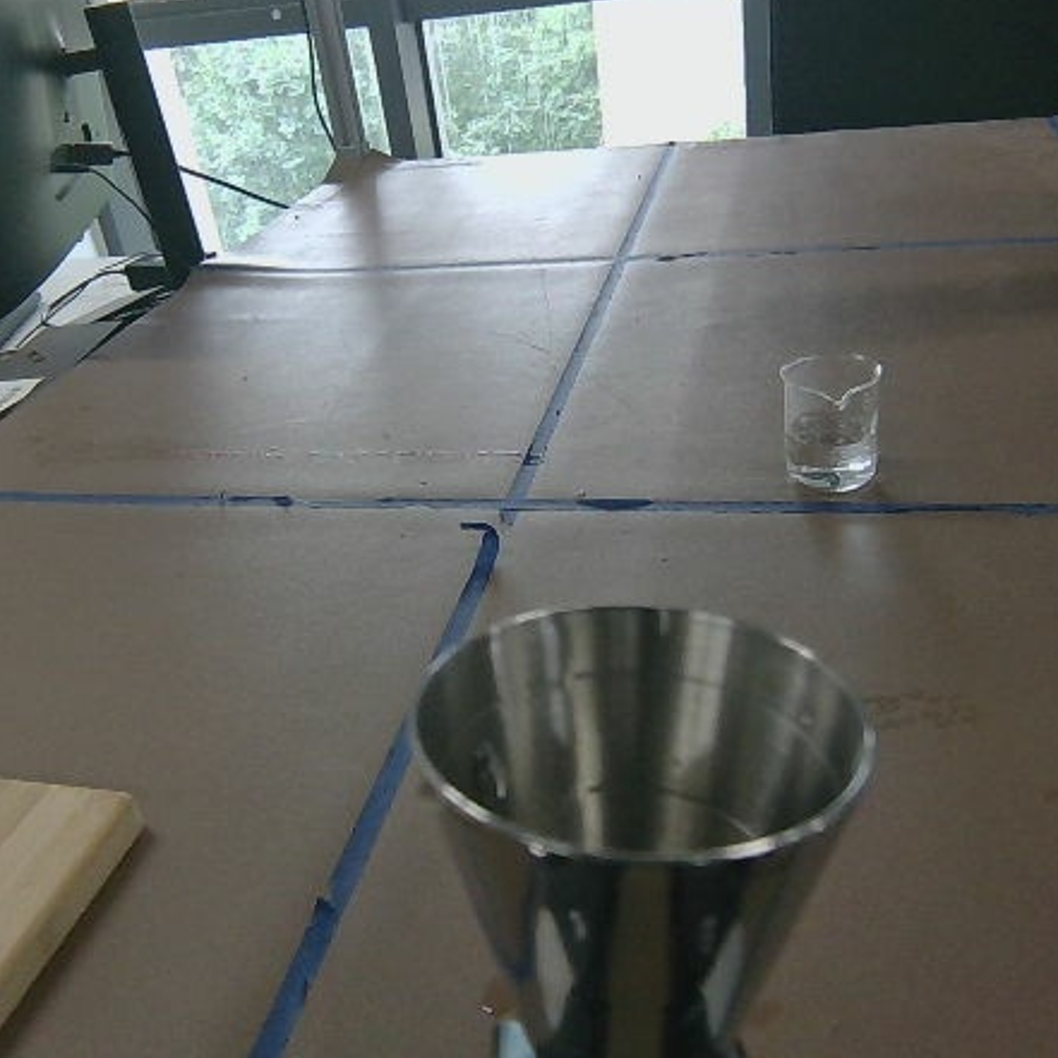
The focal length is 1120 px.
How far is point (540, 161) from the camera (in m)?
1.26
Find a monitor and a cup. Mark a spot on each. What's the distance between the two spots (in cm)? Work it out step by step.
Monitor: at (15, 61), depth ≈ 92.7 cm
Cup: at (840, 469), depth ≈ 57.1 cm
Offset in the image plane ≈ 68.4 cm
Depth offset = 92.7 − 57.1 = 35.6 cm
Distance = √(offset in the image plane² + depth offset²) = √(68.4² + 35.6²) = 77.1 cm
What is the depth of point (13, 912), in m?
0.37
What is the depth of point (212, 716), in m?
0.48
